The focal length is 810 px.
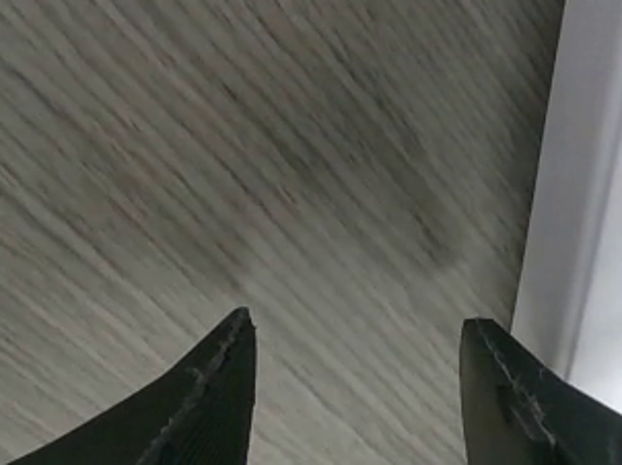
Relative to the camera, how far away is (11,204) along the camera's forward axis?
151mm

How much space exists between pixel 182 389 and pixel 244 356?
2.5 cm

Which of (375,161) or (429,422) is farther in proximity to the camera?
(429,422)

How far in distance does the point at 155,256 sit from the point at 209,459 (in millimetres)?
63

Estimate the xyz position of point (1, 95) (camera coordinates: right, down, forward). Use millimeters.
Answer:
(-52, -23, 142)

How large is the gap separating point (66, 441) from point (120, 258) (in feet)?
0.219

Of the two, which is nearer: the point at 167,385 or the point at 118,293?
the point at 167,385

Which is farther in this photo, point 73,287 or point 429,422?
point 429,422

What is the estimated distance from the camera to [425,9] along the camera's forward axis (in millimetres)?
139

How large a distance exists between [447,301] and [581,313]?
0.122 feet

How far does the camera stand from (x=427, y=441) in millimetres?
183

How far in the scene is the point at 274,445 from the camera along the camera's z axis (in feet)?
0.592

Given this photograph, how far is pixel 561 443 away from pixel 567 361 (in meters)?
0.054

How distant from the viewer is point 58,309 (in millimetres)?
161

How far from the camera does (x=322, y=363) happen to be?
0.171m

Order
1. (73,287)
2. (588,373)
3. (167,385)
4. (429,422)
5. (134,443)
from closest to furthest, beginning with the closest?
(134,443) → (167,385) → (588,373) → (73,287) → (429,422)

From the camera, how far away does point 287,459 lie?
0.599ft

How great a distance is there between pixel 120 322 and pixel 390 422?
6.3 centimetres

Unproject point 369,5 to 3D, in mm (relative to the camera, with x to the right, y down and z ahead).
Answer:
(10, -39, 138)

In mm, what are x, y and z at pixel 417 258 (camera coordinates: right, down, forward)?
(21, 5, 161)

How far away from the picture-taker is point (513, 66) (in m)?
0.144

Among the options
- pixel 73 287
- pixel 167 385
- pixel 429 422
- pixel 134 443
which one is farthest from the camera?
pixel 429 422

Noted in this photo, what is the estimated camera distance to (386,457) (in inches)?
7.27
